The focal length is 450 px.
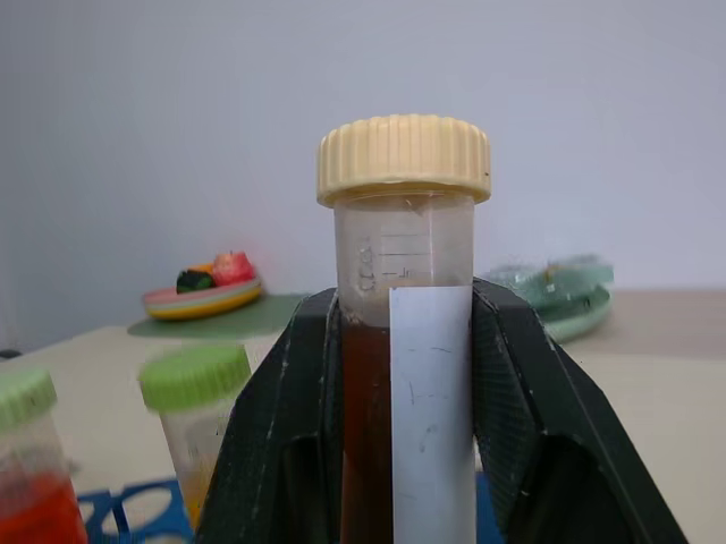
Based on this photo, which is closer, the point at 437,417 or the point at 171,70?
the point at 437,417

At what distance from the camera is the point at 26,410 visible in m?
0.15

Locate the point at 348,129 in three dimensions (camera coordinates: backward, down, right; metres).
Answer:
(-0.075, -0.023, -0.001)

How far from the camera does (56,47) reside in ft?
2.84

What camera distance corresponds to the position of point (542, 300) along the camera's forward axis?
0.43 metres

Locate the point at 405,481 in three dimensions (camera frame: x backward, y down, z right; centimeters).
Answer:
(-7.6, 3.6, 0.8)

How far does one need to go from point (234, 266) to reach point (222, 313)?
8.9cm

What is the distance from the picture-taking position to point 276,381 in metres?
0.07

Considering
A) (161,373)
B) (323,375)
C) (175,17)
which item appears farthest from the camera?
(175,17)

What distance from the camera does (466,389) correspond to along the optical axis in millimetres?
79

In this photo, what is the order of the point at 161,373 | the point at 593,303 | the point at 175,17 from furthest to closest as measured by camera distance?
the point at 175,17 → the point at 593,303 → the point at 161,373

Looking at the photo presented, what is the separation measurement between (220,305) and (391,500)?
0.70 metres

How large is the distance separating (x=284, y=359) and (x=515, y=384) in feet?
0.11

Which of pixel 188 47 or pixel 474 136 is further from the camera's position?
pixel 188 47

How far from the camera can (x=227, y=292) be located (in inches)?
29.22

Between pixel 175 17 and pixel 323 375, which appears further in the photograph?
pixel 175 17

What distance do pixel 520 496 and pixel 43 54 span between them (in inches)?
44.99

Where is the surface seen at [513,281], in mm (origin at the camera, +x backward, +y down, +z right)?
(-428, 11, 149)

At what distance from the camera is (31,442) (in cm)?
14.9

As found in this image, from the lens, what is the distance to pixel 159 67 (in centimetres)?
79.8

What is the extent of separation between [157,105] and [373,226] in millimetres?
876

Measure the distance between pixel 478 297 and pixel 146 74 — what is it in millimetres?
906

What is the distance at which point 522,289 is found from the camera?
42.9 cm
